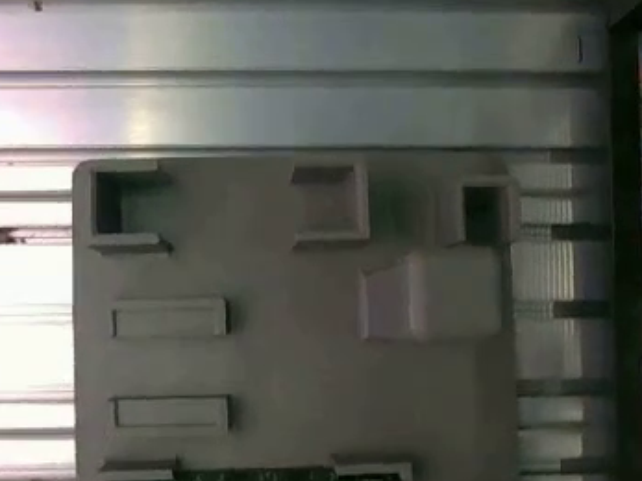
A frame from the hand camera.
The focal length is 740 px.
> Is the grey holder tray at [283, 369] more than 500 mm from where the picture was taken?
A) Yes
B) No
B) No
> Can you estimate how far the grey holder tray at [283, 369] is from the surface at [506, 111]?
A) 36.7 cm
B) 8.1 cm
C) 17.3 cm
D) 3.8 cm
C) 17.3 cm
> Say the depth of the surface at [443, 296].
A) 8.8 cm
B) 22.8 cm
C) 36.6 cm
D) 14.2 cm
B) 22.8 cm
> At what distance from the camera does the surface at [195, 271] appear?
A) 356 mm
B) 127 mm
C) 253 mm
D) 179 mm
A) 356 mm
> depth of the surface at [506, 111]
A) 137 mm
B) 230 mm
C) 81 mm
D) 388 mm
D) 388 mm
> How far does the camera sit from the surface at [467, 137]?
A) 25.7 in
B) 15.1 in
B) 15.1 in
